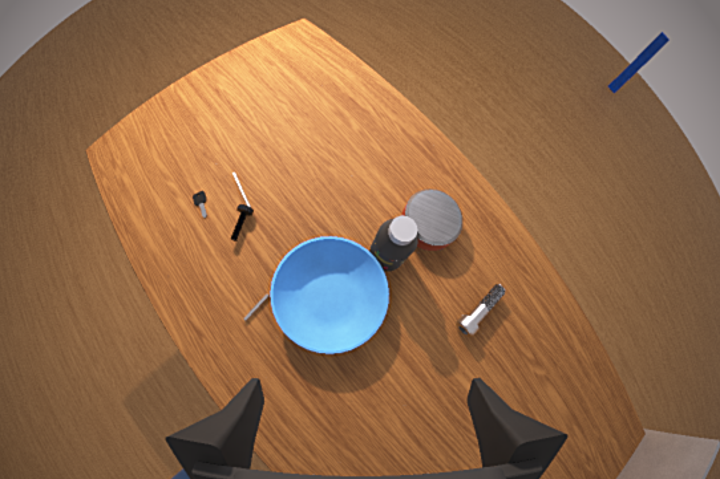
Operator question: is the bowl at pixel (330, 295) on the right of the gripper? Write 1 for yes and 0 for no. 0
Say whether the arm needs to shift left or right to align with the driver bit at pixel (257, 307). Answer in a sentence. To grasp the driver bit at pixel (257, 307), the jaws have to slide left.
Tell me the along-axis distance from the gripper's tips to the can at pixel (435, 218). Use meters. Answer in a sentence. Moving straight along its axis, the tool tip reaches the level of the can at pixel (435, 218) after 0.315 meters.
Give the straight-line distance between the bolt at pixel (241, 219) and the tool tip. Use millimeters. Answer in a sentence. The gap from the gripper tips to the bolt at pixel (241, 219) is around 349 millimeters.
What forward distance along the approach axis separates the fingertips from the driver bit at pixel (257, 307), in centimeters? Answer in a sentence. Along the gripper's pointing direction, the driver bit at pixel (257, 307) lies ahead of the fingertips by 24.9 centimeters.
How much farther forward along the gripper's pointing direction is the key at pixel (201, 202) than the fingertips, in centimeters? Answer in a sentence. Only counting the approach direction, the key at pixel (201, 202) is forward of the fingertip plane by 33.1 centimeters.
